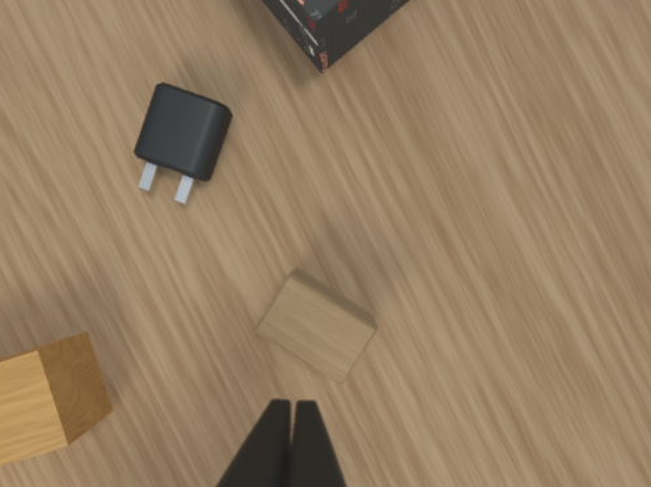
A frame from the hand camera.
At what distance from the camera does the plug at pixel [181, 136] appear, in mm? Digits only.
272
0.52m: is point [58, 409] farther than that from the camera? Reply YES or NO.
NO.
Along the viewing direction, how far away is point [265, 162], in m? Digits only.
0.296
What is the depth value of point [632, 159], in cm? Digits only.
28.8
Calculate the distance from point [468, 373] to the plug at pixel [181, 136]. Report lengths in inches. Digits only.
8.3
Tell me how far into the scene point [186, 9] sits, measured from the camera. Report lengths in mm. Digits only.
296
